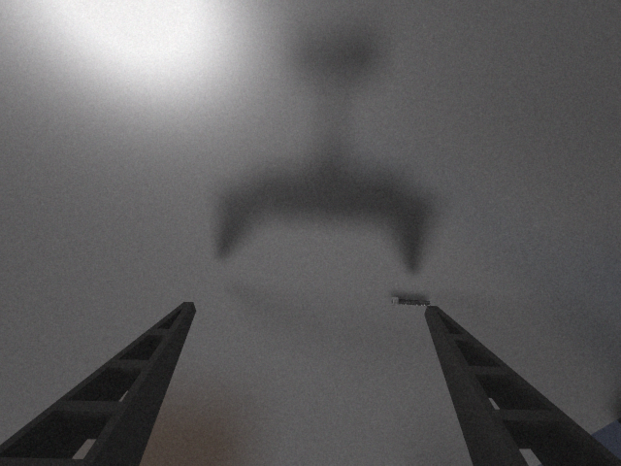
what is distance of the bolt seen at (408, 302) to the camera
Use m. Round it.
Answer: Around 0.14 m.
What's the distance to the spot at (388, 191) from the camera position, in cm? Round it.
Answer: Around 11 cm.
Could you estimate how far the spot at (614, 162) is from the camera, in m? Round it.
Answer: Around 0.10 m.
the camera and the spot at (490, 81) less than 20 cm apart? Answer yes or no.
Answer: Yes.
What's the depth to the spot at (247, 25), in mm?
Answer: Around 86 mm.
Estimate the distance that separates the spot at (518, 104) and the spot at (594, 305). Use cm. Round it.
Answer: Around 12 cm.
